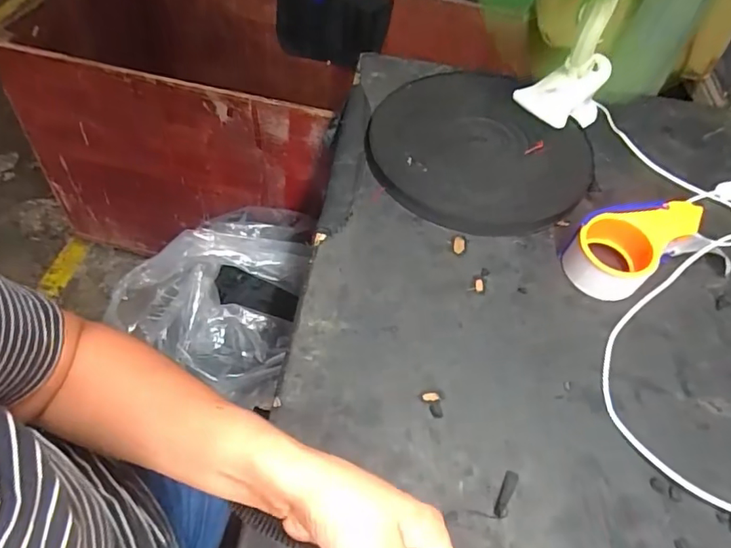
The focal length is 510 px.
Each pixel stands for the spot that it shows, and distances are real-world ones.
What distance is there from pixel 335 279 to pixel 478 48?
3.557 ft

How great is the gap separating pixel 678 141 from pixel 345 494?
72.5 cm

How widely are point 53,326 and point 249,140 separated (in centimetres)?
80.0

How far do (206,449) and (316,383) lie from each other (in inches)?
6.77

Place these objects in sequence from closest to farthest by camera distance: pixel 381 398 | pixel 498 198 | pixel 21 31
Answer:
pixel 381 398, pixel 498 198, pixel 21 31

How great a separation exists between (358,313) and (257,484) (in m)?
0.243

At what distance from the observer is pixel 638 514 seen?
432mm

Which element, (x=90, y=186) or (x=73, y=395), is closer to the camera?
(x=73, y=395)

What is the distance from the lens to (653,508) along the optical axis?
0.436 metres

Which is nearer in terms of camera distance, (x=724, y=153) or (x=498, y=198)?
(x=498, y=198)

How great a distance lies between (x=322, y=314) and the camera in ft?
1.672

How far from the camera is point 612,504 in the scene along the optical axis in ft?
1.425

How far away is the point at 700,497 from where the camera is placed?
44.6 cm

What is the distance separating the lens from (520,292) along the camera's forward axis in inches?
21.85

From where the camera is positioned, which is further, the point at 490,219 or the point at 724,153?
the point at 724,153

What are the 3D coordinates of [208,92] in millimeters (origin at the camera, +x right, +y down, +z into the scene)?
(-300, -347, 955)

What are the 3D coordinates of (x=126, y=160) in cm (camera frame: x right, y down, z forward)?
(-55.6, -26.4, 116.0)

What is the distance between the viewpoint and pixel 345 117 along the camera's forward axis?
2.311 ft

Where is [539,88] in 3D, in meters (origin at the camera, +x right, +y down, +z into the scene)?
(0.239, -0.255, 0.708)

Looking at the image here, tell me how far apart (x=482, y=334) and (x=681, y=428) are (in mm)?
193

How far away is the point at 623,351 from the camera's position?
0.526 meters

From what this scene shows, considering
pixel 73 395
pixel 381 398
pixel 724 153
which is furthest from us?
pixel 724 153

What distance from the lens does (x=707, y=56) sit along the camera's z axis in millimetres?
1153
